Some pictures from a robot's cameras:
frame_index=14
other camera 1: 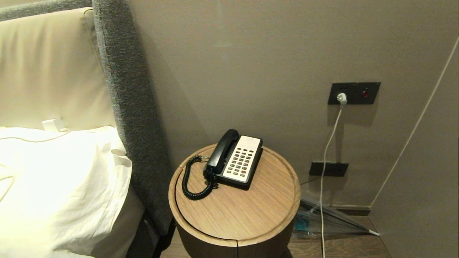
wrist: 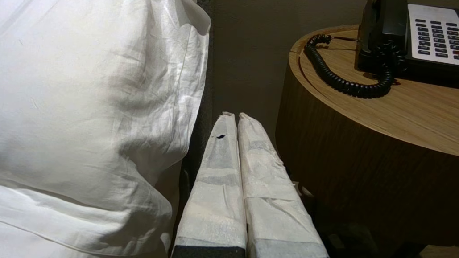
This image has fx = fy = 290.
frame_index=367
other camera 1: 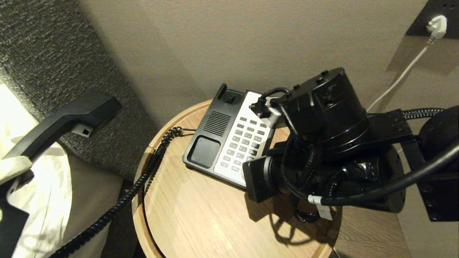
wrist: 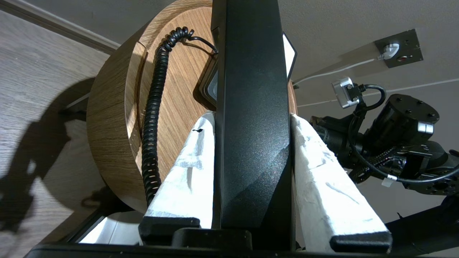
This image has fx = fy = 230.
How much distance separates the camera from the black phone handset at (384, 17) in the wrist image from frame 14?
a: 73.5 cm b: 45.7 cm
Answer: b
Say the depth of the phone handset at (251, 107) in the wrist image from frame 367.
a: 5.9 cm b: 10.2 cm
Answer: b
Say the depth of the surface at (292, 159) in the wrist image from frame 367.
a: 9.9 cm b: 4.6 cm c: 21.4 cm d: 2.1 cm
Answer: a
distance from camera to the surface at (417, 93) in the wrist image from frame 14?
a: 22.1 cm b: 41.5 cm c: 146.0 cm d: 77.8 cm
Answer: b
